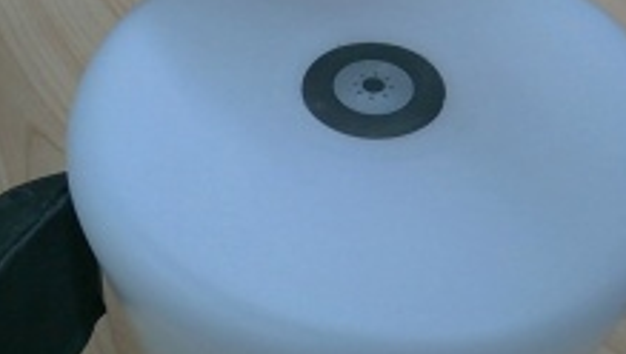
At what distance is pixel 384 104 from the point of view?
0.07 meters

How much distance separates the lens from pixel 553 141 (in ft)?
0.21

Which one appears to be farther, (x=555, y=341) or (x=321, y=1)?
(x=321, y=1)

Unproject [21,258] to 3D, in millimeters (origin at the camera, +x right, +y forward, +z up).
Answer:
(-31, 68, -9)

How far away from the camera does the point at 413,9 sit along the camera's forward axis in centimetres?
7.9

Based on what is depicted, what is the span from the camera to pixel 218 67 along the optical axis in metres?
0.07

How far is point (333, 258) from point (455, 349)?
13 millimetres

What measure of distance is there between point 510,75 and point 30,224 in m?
0.06

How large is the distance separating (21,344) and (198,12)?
0.144ft

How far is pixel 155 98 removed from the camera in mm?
71

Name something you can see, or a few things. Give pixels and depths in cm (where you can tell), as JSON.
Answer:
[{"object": "small grey ring", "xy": [373, 89]}, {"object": "white round tub", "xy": [370, 241], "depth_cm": 5.9}]

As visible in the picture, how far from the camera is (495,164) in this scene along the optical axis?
6.4cm

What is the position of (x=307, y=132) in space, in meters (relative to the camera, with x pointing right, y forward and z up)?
(-0.001, 0.067, 0.005)

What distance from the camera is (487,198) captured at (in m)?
0.06

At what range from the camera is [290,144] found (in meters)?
0.07

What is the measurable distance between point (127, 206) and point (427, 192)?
3.0cm
